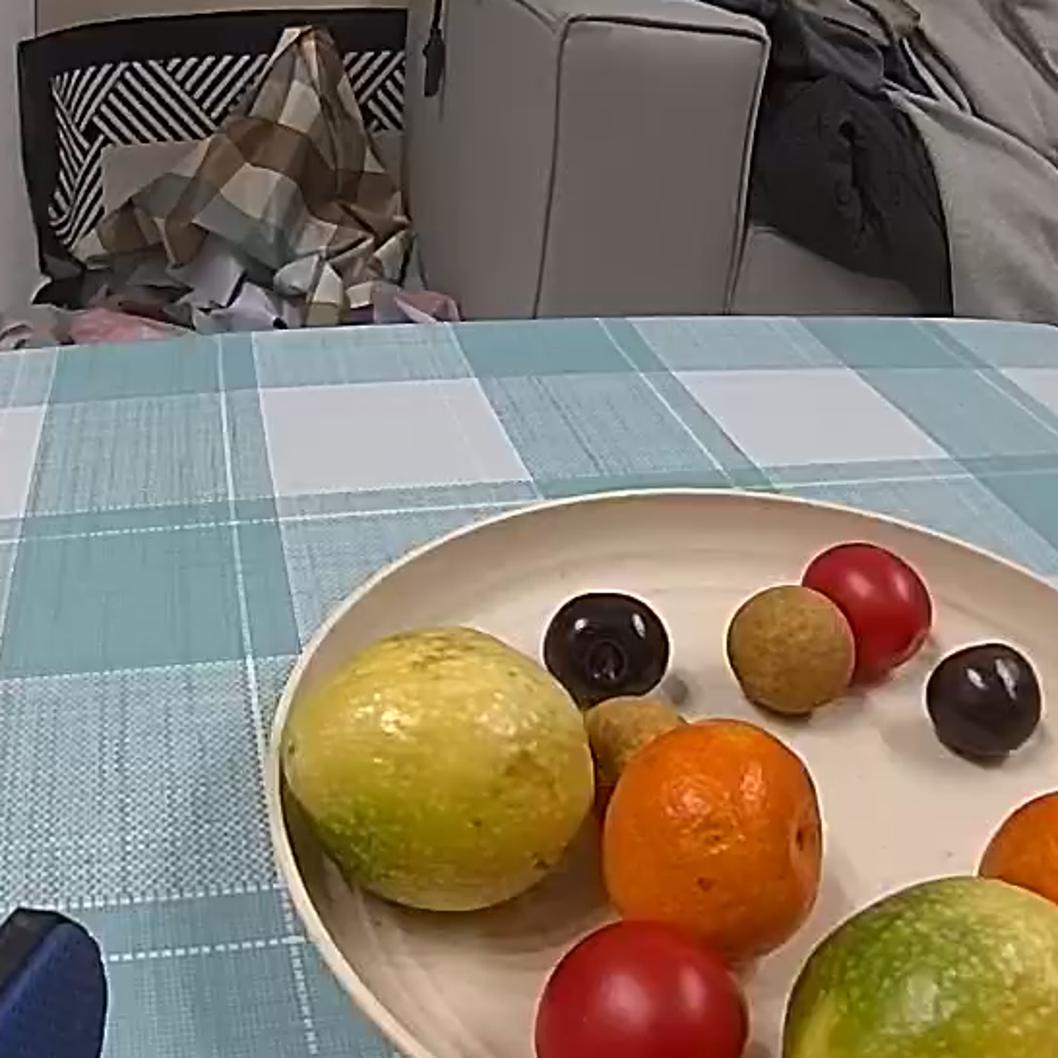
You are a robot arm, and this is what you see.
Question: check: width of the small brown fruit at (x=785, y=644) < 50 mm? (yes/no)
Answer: Yes

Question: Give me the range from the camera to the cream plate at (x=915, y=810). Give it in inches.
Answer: 10 in

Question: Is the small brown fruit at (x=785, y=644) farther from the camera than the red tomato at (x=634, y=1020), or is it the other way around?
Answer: The small brown fruit

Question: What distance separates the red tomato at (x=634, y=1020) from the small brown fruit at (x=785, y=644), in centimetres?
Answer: 11 cm

